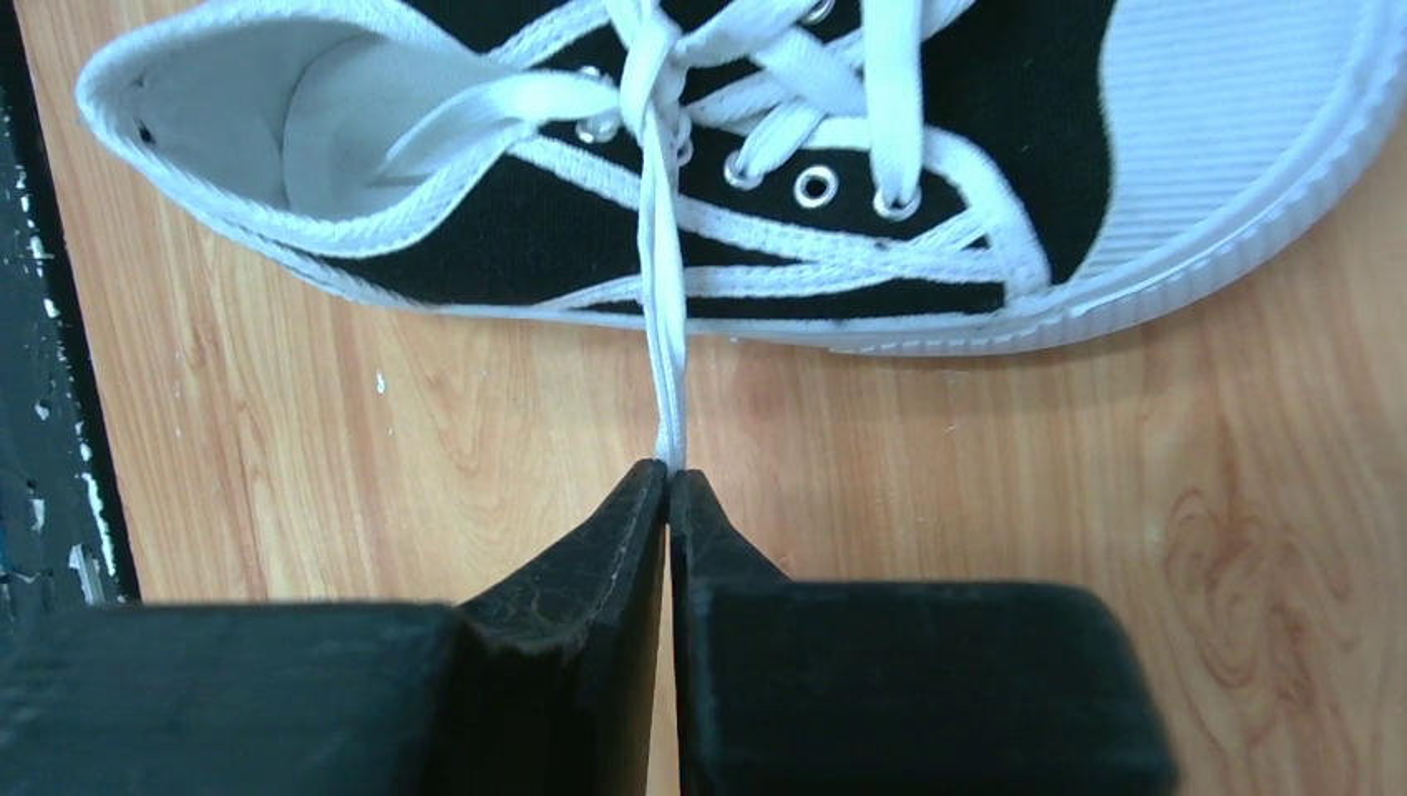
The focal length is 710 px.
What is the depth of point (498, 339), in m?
0.21
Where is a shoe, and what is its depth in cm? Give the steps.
Location: (1105, 145)
Edge pixels: (198, 218), (1316, 218)
Apparent size = 1316 − 198 = 1118 px
Actual size ≈ 21.3 cm
Distance from the camera = focal length × actual size / apparent size = 710 × 21.3 / 1118 = 13.5 cm
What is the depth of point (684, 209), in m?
0.14
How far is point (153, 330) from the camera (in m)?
0.26
